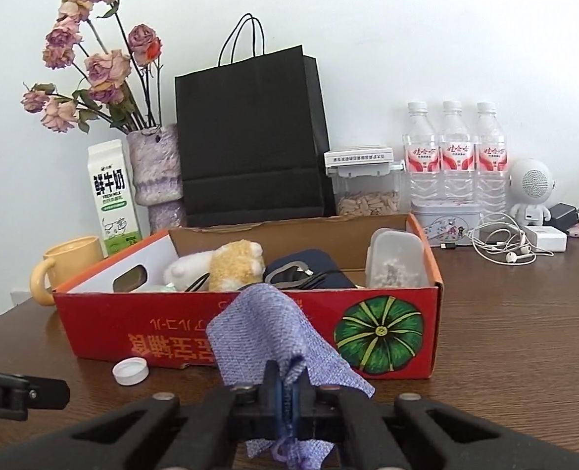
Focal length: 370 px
I'd like the distance from the camera to the purple cloth pouch located at (266, 336). Answer in centimeters. Digits only.
=> 16.6
I'd like the distance from the camera to the red cardboard box located at (185, 336). Answer in centimeters. Digits only.
=> 26.1
I'd like the distance from the camera to the point at (388, 17). Answer in centimeters. Digits only.
=> 57.8
I'd like the distance from the camera to the point at (519, 401). Answer in centimeters. Digits only.
=> 18.7
I'd like the distance from the camera to the point at (173, 370). Answer in centimeters. Digits only.
=> 27.5
I'd like the distance from the camera to the point at (280, 249). Answer in centimeters. Digits only.
=> 46.7
